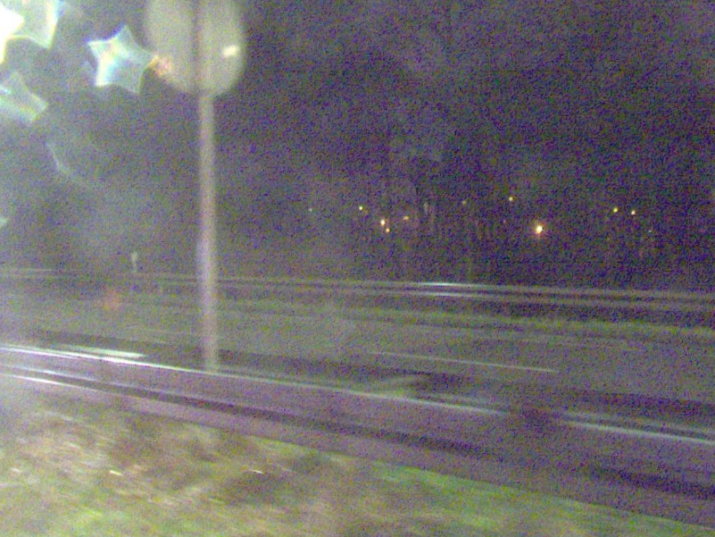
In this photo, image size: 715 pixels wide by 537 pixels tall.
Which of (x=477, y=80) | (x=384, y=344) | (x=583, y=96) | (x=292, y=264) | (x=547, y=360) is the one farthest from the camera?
(x=477, y=80)

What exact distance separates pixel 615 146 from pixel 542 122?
3.26 meters

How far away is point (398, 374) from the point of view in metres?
9.97

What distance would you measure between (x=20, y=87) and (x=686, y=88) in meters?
55.4

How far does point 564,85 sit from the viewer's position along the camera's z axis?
31.2 meters

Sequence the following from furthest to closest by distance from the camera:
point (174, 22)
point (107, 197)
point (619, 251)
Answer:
point (107, 197), point (619, 251), point (174, 22)

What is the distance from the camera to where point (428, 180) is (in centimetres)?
4446

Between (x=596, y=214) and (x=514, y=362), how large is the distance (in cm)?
1960

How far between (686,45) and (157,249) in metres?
19.2

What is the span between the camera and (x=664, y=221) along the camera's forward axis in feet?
101

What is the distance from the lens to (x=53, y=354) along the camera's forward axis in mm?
7230

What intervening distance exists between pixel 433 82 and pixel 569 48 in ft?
48.7

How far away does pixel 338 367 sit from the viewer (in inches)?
413

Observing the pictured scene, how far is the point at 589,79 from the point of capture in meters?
34.7

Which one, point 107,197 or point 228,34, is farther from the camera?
point 107,197

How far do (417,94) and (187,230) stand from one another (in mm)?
20493

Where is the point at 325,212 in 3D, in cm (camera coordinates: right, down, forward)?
(-222, -389, 6304)

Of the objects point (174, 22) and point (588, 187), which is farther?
point (588, 187)

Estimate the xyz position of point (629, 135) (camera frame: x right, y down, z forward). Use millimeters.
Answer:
(10546, -5004, 33878)

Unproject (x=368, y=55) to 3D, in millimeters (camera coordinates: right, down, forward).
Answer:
(595, -10535, 45015)

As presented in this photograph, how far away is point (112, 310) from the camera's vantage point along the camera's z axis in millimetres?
23119

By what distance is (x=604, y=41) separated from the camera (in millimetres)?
32572
